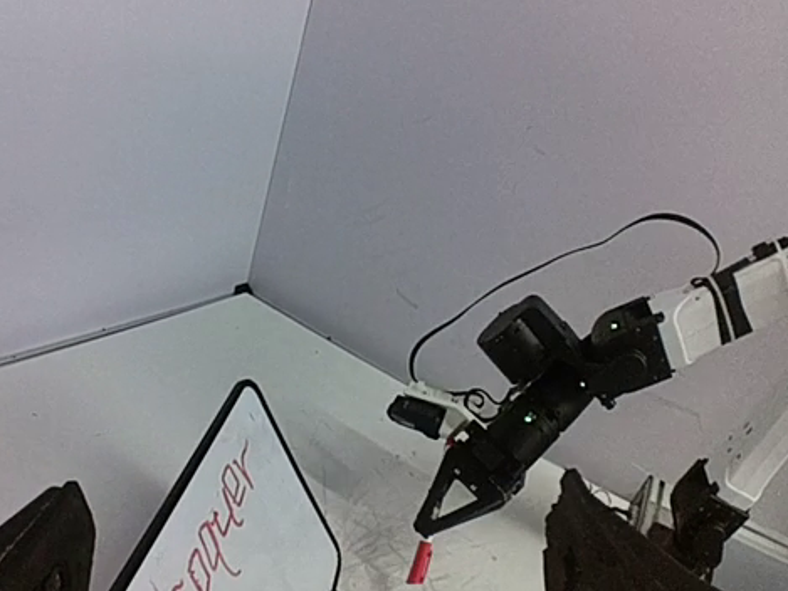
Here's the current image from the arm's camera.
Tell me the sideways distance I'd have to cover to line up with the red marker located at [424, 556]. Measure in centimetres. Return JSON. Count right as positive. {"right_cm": 8.8}
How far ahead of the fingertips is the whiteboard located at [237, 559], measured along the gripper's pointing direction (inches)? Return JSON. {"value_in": 5.4}
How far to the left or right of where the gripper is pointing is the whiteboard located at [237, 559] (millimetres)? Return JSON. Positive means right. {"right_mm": -55}
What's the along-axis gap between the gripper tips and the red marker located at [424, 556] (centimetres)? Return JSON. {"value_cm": 21.4}
